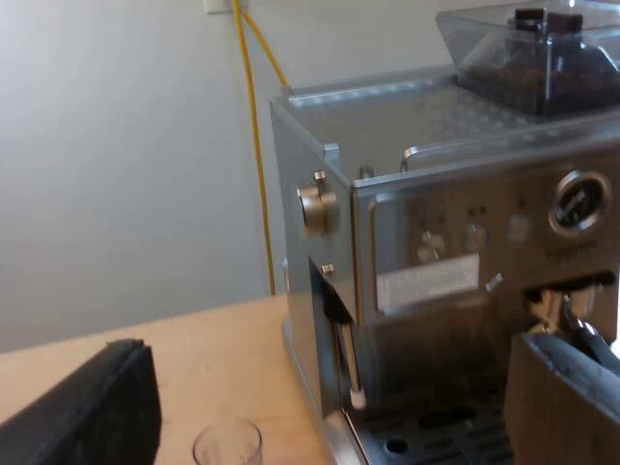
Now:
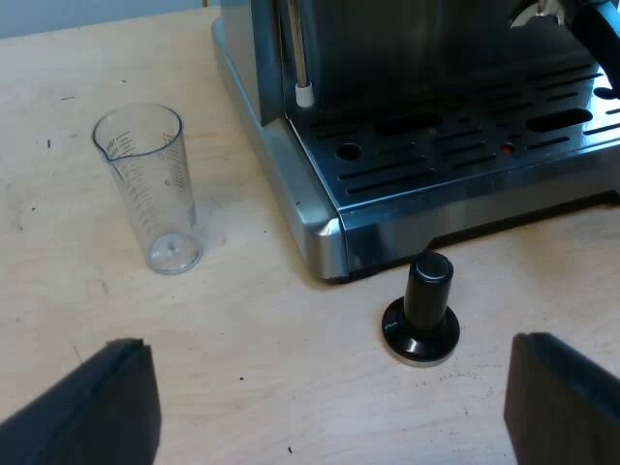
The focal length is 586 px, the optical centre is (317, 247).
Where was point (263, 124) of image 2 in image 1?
[324, 417]
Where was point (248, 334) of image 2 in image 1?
out of view
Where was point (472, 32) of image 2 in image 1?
[494, 336]
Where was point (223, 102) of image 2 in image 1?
[289, 385]
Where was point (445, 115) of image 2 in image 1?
[479, 408]
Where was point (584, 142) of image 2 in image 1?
hidden
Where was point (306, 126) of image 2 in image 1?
[361, 420]
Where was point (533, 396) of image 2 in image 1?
on the gripper
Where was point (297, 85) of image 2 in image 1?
[351, 389]
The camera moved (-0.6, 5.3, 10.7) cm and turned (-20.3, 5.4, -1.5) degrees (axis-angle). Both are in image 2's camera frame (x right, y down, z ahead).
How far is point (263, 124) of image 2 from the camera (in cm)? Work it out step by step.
In image 1: (324, 417)
Lens distortion: small
Without the rotation = (324, 417) rotated by (20.3, -5.4, 1.5) degrees = (267, 204)
Disparity in y = 204 - 124 = 80 px
Pixels from centre = 204 - 247 = -43 px
Depth = (focal length * move down - pixels from centre * move ahead) / disparity = (586 * 5.3 - (-43) * 10.7) / 80 = (3105.8 - (-460.1)) / 80 = 3565.9 / 80 = 44.6 cm
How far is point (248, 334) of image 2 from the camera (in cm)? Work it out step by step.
In image 1: out of view, so can't triangulate
Depth: about 38.5 cm
